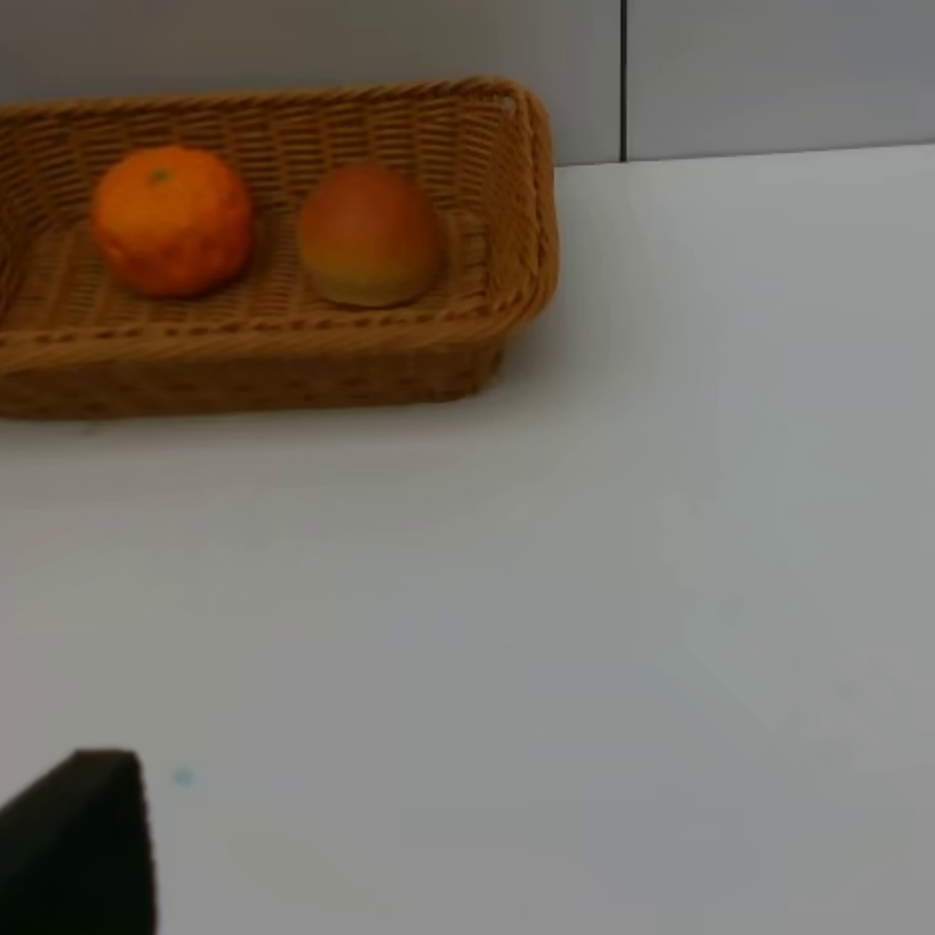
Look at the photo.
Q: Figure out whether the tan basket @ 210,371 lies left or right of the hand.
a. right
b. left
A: b. left
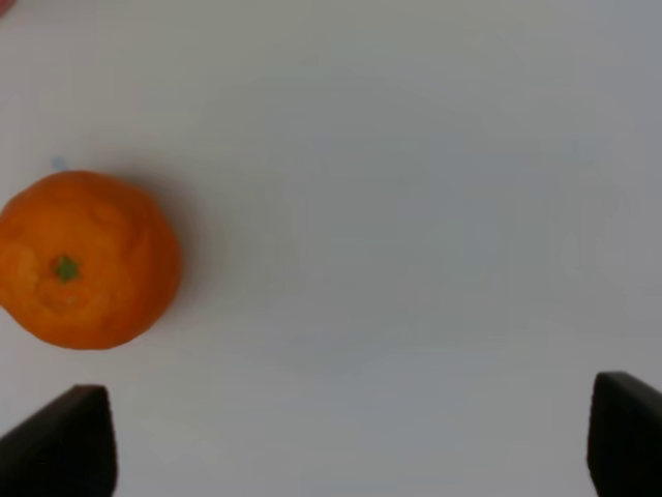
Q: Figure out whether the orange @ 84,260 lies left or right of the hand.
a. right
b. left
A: b. left
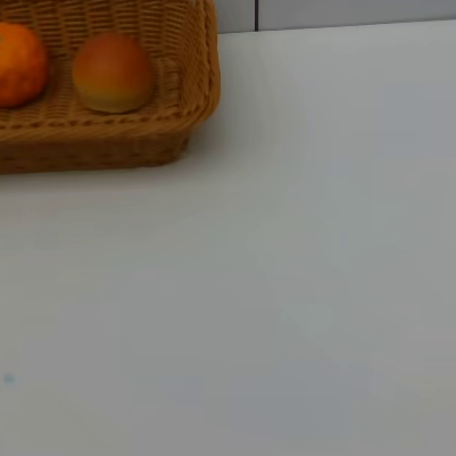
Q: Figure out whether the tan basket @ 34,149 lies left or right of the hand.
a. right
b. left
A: b. left
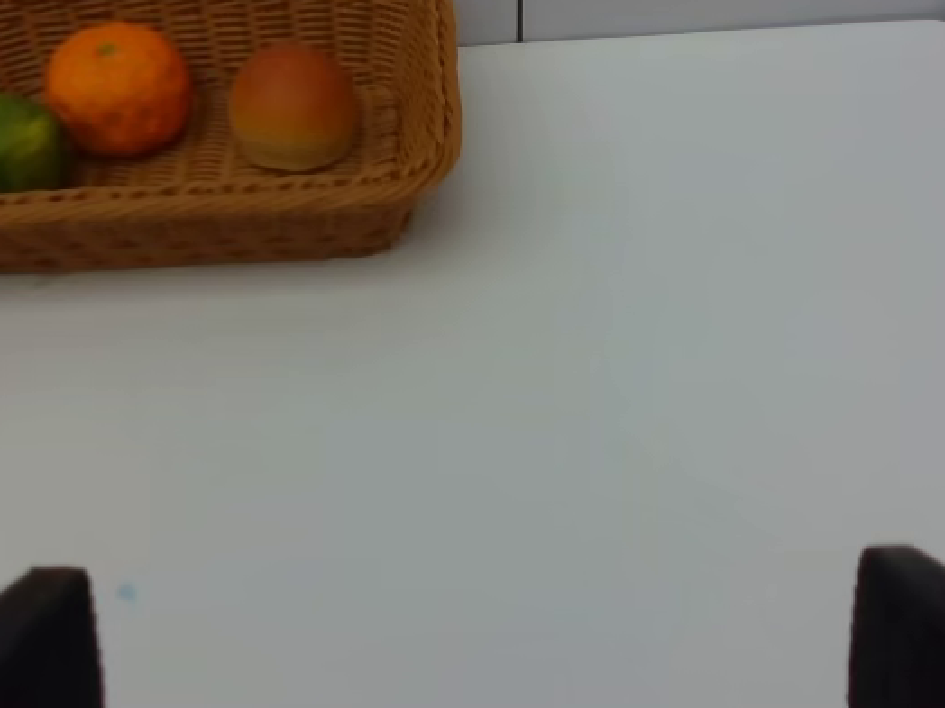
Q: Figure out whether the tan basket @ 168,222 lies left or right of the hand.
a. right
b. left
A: b. left
